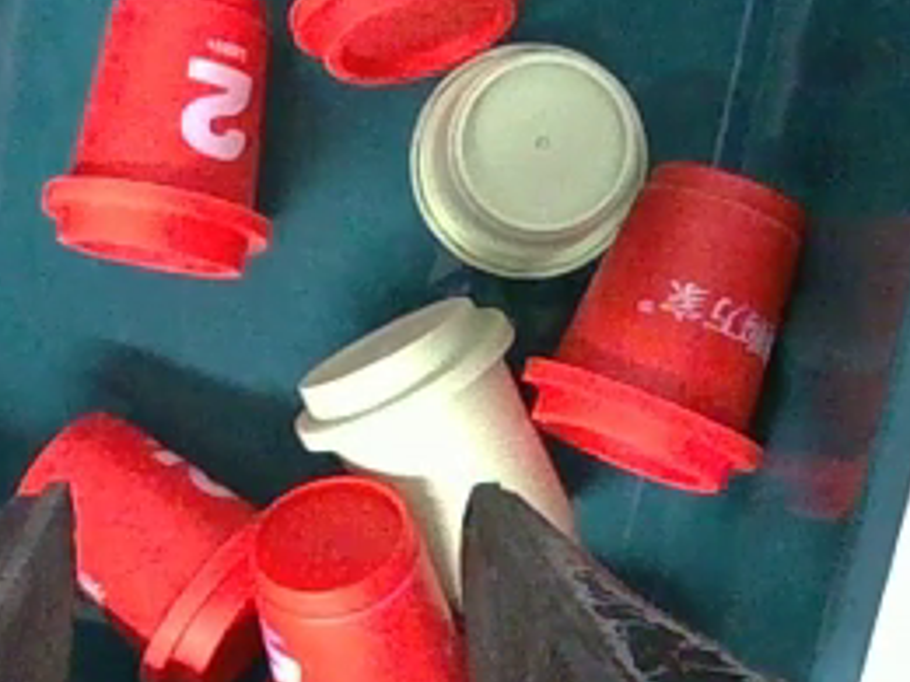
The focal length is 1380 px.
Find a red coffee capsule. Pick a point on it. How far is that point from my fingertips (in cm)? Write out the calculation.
Where the fingertips would meet: at (235, 531), depth ≈ 14.9 cm
Red coffee capsule: at (159, 190), depth ≈ 20.4 cm
Forward = object depth − fingertip depth = 20.4 − 14.9 = 5.5 cm
Right of the fingertips ≈ -1.3 cm
Down from the fingertips ≈ -4.4 cm
Straight-line distance = √(forward² + right² + down²) = √(5.5² + (-1.3)² + (-4.4)²) = 7.2 cm
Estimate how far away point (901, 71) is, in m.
0.177
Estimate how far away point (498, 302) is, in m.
0.228
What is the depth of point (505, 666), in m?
0.119
